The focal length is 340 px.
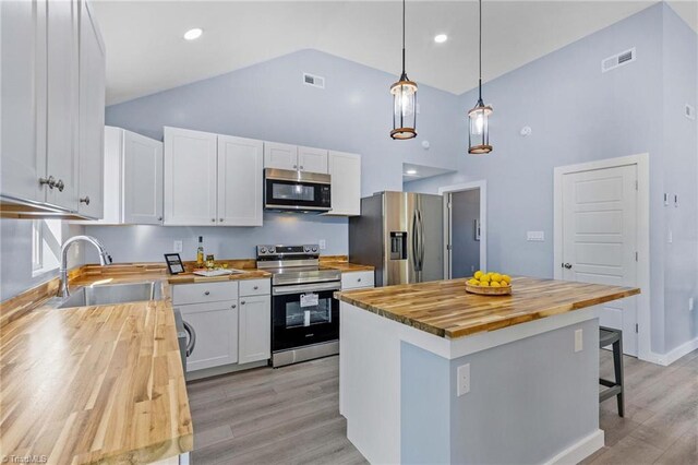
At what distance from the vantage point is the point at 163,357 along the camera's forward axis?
1.11 metres

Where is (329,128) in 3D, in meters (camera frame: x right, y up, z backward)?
(-0.25, 1.38, -4.46)

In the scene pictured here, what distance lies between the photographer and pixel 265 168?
142 inches

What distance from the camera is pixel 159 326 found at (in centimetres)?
145

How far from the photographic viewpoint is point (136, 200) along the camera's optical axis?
292 centimetres

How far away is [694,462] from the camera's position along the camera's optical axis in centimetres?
199

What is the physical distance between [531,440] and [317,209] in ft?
9.19

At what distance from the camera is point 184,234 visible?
354 cm

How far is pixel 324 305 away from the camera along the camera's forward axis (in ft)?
12.2

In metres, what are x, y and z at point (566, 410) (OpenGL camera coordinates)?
(1.27, -1.04, -1.96)

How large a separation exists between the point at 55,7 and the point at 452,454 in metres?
2.23

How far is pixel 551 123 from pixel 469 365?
4.02 m

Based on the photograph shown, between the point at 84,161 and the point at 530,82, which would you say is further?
the point at 530,82

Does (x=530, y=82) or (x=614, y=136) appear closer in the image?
(x=614, y=136)

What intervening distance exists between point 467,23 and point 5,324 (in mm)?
4527

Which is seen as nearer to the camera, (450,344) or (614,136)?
(450,344)

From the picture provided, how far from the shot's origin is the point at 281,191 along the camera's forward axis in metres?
3.64

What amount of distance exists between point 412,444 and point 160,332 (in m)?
1.28

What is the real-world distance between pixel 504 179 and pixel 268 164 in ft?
11.0

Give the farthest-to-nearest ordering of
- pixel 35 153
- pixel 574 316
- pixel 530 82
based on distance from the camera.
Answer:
1. pixel 530 82
2. pixel 574 316
3. pixel 35 153

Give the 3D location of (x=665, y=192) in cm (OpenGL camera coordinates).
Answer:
(325, 41, -345)

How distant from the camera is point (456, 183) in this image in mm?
5598

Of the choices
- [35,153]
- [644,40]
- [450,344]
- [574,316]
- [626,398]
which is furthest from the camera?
[644,40]
